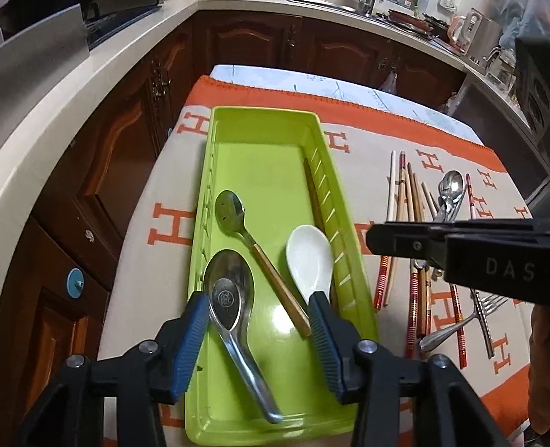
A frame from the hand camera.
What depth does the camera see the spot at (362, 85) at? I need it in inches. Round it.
~35 inches
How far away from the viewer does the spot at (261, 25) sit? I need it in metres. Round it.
~0.68 metres
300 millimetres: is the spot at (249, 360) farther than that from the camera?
No
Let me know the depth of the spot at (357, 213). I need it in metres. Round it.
~0.26 metres
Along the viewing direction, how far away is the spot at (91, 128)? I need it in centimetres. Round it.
~25 centimetres
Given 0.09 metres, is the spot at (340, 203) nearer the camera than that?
No
